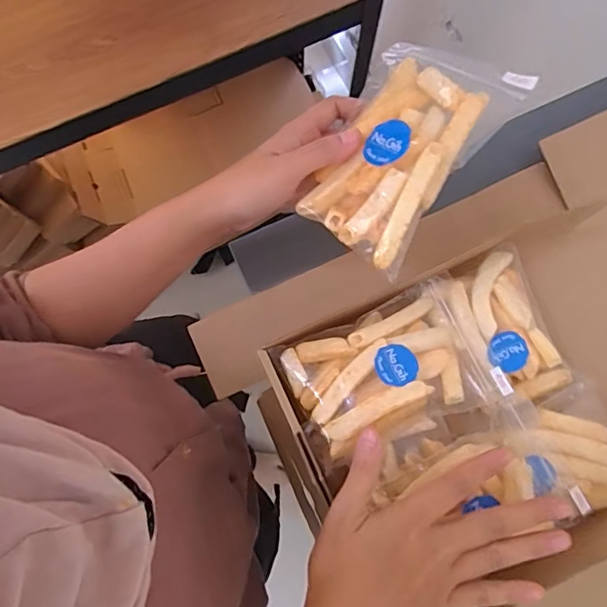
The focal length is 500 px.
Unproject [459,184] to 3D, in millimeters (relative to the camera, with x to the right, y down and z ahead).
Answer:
(143, -109, 463)

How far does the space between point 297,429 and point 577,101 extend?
396mm

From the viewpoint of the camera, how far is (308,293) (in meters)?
0.42

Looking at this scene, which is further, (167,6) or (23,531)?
(167,6)

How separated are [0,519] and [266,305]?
259 mm

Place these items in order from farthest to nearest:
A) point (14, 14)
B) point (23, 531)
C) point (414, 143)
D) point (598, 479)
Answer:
point (14, 14) → point (598, 479) → point (414, 143) → point (23, 531)

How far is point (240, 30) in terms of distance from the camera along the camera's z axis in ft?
2.33

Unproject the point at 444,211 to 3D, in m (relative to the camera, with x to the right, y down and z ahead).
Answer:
(0.121, -0.079, 0.435)

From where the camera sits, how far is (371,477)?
299 millimetres

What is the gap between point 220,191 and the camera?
0.31 meters

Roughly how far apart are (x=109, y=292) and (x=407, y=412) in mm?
228

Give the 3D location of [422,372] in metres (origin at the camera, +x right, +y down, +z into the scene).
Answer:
(0.081, 0.047, 0.344)

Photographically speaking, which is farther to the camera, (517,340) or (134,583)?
(517,340)

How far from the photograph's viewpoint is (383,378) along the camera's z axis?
334mm

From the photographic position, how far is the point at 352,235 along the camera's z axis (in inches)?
11.63

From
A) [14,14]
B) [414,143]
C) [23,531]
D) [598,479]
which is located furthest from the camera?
[14,14]

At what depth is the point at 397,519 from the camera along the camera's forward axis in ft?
0.96

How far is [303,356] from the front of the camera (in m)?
0.35

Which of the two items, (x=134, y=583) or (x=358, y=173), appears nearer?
(x=134, y=583)

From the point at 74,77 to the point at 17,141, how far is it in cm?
12.3

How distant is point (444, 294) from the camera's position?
373 millimetres

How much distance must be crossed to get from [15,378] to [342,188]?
8.14 inches

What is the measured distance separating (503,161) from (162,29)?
1.771 ft
